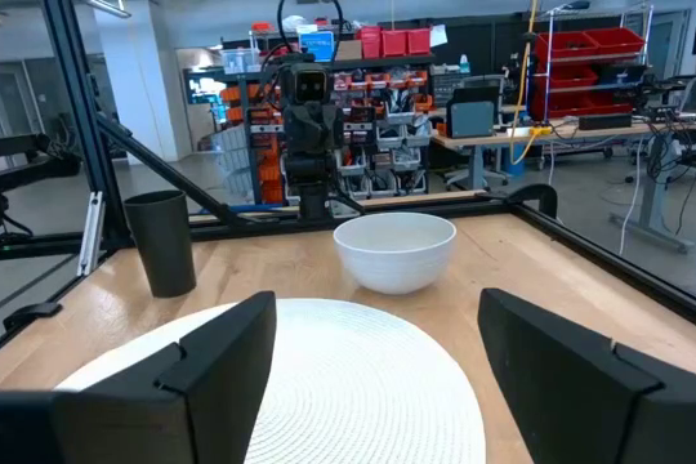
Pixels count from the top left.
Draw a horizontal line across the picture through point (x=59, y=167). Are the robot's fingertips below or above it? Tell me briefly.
The robot's fingertips appear below point (x=59, y=167) in the picture.
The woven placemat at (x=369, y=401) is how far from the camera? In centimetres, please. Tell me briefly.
Depth: 33.4 centimetres.
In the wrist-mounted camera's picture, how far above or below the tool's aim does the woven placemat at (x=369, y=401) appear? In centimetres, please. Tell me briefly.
Nudge it 18.8 centimetres down.
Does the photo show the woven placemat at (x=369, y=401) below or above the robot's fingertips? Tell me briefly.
In the photo, the woven placemat at (x=369, y=401) is below the robot's fingertips.
